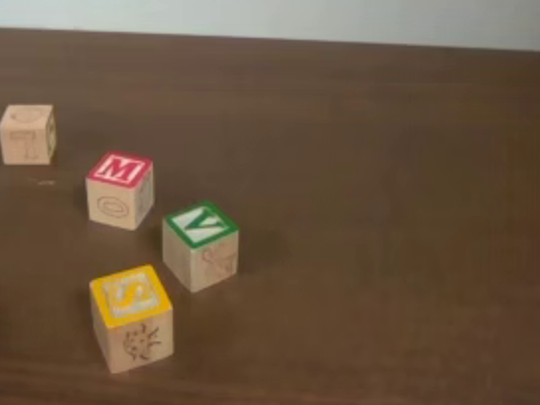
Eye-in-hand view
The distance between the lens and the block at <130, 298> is 28.7 cm.
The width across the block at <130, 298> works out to 3.4 cm.
